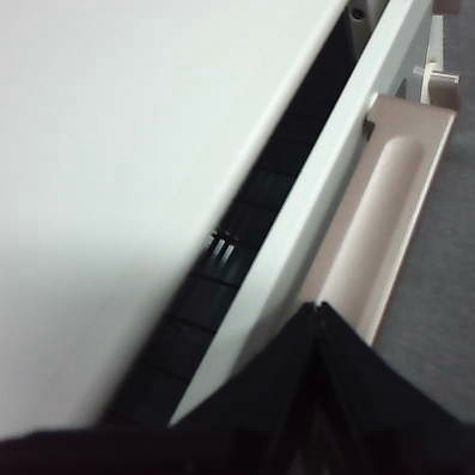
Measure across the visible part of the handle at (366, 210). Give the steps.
True span ≈ 2.0 cm
Endpoints: (341, 201), (413, 227)
Span in pixels = √((413 - 341)² + (227 - 201)²) = 77 px
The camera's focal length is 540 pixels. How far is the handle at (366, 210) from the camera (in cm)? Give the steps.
Depth = focal length · true span / span in pixels = 540 · 2.0 / 77 = 14.0 cm
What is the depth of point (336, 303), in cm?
13.4
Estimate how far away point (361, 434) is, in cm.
7.3
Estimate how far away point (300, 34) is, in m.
0.173
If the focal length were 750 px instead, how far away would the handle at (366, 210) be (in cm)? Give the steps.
Depth = focal length · true span / span in pixels = 750 · 2.0 / 77 = 19.5 cm
